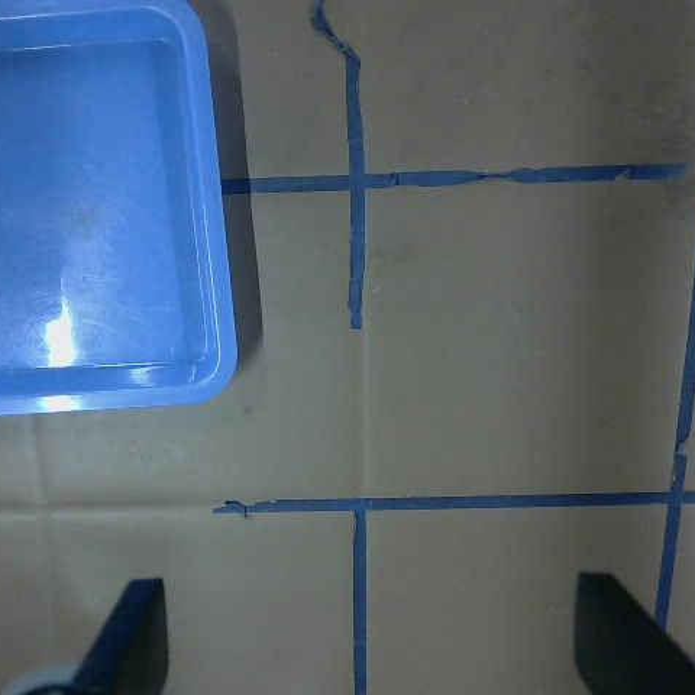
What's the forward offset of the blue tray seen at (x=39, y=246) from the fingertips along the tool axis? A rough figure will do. 0.32 m more.
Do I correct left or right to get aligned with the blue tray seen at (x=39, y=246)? Should be left.
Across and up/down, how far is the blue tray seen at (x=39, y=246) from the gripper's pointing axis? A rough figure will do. Go 0.21 m left and 0.10 m up.
